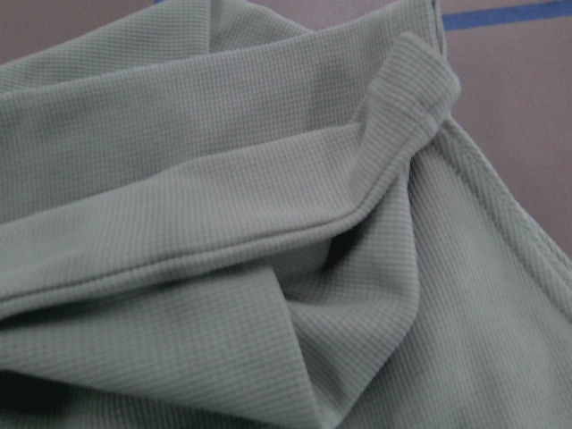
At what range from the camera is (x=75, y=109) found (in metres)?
0.177

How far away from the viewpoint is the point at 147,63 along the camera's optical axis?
7.74 inches

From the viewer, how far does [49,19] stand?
0.206 m

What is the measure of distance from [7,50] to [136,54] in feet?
0.209

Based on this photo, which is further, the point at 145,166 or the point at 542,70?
the point at 542,70

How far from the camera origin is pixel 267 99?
183 millimetres

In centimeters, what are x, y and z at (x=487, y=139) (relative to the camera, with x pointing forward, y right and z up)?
(19.6, 9.5, 3.5)

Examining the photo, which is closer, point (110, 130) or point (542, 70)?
point (110, 130)

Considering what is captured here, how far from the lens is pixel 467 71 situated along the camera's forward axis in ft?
0.678

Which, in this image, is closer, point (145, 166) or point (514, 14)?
point (145, 166)

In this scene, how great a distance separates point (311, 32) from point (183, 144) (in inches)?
3.15

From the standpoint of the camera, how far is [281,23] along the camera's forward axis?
8.06 inches

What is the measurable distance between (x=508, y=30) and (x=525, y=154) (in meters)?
0.070

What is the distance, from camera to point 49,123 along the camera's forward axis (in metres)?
0.175

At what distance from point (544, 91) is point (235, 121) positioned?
0.154m

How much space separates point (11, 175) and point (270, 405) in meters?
0.139

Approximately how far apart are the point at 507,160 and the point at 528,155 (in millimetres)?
11

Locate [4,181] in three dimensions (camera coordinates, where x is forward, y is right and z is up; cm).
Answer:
(16.9, -11.6, 1.3)

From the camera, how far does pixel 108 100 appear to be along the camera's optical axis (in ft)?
0.588

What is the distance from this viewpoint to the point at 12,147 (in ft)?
0.565

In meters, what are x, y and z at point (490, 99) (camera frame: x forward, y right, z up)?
(0.202, 0.100, 0.056)
